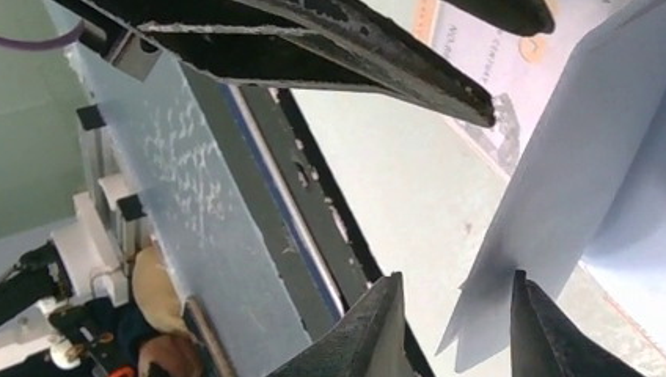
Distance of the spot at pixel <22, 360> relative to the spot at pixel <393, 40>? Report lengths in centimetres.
about 121.0 centimetres
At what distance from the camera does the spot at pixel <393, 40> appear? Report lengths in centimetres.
about 12.1 centimetres
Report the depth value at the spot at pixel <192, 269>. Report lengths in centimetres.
about 70.8 centimetres
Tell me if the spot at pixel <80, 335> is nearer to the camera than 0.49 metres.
no
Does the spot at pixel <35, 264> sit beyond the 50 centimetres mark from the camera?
yes
